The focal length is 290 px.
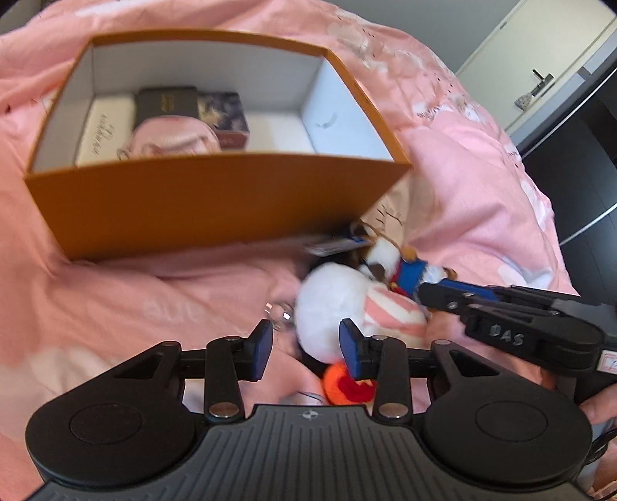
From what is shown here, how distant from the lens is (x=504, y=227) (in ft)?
1.012

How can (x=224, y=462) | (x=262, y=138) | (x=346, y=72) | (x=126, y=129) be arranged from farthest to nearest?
(x=262, y=138) > (x=346, y=72) > (x=126, y=129) > (x=224, y=462)

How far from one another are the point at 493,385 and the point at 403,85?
81.5 centimetres

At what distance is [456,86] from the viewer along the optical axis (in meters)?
0.937

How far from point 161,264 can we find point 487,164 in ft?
1.396

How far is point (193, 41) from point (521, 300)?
0.403m

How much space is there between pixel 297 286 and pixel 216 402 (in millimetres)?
199

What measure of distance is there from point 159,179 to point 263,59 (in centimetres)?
24.5

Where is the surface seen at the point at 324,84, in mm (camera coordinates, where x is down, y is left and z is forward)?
(-226, -20, 327)

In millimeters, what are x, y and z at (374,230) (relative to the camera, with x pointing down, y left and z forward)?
(-28, -65, 282)

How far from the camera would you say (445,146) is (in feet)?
1.201

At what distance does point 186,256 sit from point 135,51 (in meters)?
0.242

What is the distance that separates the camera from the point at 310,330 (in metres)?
0.215

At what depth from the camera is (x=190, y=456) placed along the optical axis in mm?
45

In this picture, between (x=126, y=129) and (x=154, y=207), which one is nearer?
(x=154, y=207)

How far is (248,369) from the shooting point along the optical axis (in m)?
0.096

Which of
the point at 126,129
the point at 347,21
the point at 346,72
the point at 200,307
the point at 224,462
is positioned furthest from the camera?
the point at 347,21

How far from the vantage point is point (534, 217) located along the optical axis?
0.320m

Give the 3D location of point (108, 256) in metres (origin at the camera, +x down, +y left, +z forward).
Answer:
(-0.001, 0.168, 0.199)

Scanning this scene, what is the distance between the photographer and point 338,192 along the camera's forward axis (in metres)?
0.240

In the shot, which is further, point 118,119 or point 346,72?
point 346,72

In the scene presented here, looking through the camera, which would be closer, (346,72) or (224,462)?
(224,462)

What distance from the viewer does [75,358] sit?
4.92 inches
